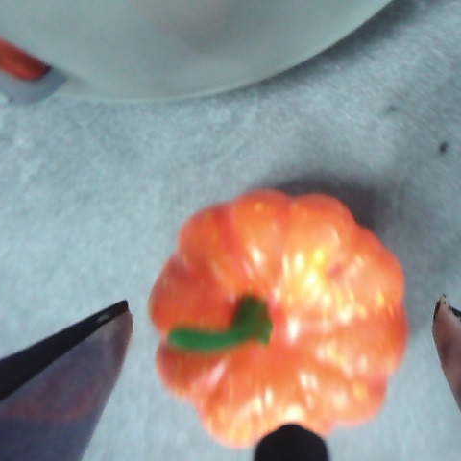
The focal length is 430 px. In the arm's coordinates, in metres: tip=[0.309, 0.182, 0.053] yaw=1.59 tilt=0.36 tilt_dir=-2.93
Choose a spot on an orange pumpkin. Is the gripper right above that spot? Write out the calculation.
Orange pumpkin: at (275, 304)
Spot straight below the gripper: (283, 312)
Gap right in the picture ≈ -0.002 m
Gap up in the picture ≈ 0.004 m
Picture right, in the arm's axes = (cos(yaw), sin(yaw)) = (cos(1.59), sin(1.59)) = (-0.019, 1.000)
Picture up, in the arm's axes = (-sin(yaw), cos(yaw)) = (-1.000, -0.019)
Move = gap right * picture right + gap up * picture up = -0.002 * (-0.019, 1.000) + 0.004 * (-1.000, -0.019) = (-0.004, -0.002) m
Goal = tip + move = (0.309, 0.182) + (-0.004, -0.002) = (0.305, 0.180) m
Length of the move = sqrt((-0.004)^2 + (-0.002)^2) = 0.004 m
Lined up (within 0.02 m)? 0.004 < 0.02, so yes
